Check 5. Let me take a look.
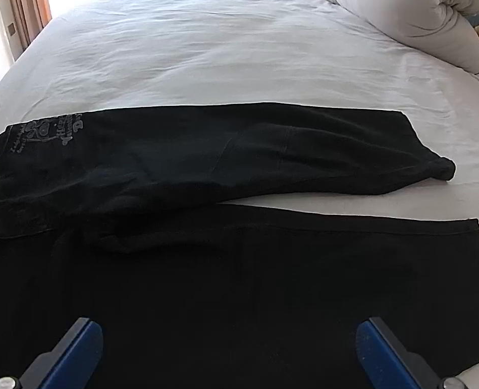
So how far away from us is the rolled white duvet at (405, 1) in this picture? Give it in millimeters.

about 763 mm

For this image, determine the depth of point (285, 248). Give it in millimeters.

about 259 mm

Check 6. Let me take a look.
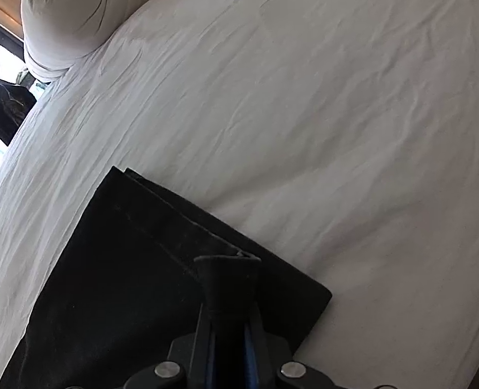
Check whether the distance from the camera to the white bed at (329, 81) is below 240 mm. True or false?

true

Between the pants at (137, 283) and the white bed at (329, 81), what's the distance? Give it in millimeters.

about 170 mm

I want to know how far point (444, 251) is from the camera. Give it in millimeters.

about 101 mm

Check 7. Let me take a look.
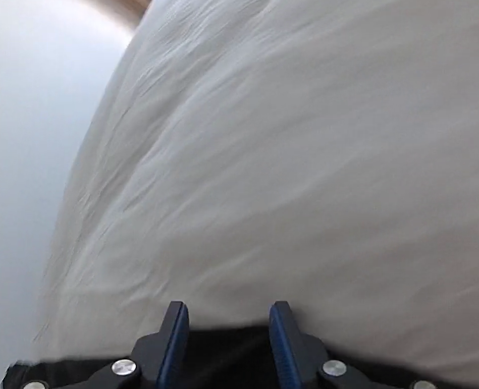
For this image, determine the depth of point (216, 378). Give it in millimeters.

about 121 mm

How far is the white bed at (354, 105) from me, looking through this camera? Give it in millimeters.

about 153 mm

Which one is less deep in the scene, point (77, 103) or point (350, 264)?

point (350, 264)

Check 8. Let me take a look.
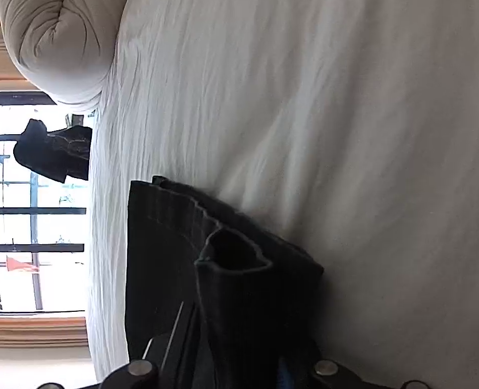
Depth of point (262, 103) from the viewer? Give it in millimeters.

about 128 mm

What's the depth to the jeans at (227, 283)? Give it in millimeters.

about 81 mm

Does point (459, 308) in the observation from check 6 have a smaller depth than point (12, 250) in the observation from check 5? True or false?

true

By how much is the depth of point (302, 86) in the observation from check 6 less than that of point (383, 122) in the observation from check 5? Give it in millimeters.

228 mm

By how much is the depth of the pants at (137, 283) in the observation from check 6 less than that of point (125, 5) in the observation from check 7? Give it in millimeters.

1676 mm

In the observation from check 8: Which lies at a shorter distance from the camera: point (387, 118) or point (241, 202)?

point (387, 118)

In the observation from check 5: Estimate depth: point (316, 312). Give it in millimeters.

about 225 mm

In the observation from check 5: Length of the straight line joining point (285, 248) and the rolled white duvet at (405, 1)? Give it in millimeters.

about 985 mm

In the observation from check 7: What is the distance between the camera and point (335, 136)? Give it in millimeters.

about 153 mm

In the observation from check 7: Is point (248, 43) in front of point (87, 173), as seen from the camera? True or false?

true

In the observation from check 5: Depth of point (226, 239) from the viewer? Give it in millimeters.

about 254 mm

